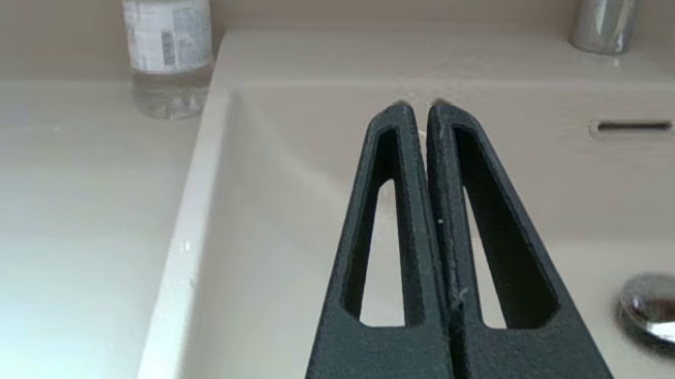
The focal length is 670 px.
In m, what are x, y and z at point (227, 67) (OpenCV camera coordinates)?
(-0.082, -0.092, 0.502)

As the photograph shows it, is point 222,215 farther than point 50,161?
No

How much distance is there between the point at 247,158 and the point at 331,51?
138 mm

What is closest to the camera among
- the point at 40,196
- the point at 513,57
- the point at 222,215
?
the point at 222,215

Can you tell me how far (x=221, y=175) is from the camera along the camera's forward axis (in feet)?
1.266

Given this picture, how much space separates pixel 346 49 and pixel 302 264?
197mm

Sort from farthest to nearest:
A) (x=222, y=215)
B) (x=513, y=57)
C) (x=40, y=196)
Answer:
(x=513, y=57)
(x=40, y=196)
(x=222, y=215)

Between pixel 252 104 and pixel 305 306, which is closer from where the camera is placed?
pixel 305 306

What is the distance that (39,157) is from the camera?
0.490 m

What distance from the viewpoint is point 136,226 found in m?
0.427

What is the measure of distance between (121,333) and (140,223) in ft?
0.303

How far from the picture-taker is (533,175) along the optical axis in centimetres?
51.3

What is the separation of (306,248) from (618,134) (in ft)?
0.841

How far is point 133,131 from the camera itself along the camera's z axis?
1.713ft

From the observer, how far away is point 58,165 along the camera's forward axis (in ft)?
1.583

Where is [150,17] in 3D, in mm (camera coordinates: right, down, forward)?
(-138, -128, 497)

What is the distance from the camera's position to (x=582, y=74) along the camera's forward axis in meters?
0.508

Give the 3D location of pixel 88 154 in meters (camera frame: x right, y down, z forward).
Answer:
(-0.181, -0.026, 0.496)

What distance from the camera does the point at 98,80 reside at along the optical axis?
59.0 centimetres

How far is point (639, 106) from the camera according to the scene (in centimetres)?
50.0

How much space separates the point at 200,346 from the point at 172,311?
19mm

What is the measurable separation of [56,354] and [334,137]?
0.771 ft

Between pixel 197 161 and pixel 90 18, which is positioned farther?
pixel 90 18
